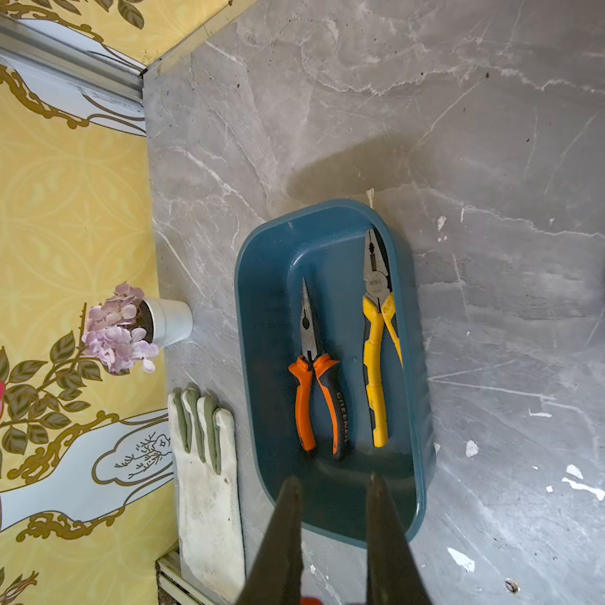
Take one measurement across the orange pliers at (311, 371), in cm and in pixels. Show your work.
Actual size ≈ 4.6 cm
Opposite edges: (293, 374), (338, 367)
Size in the image = √((338 - 293)² + (374 - 367)²) = 46 px
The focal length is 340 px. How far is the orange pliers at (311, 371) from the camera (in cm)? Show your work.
Depth = focal length · actual size / size in the image = 340 · 4.6 / 46 = 34.0 cm
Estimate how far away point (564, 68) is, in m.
0.220
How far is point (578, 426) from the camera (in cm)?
22.7
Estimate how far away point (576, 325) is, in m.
0.225
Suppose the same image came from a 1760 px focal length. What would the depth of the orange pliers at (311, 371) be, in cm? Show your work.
Depth = focal length · actual size / size in the image = 1760 · 4.6 / 46 = 176.0 cm
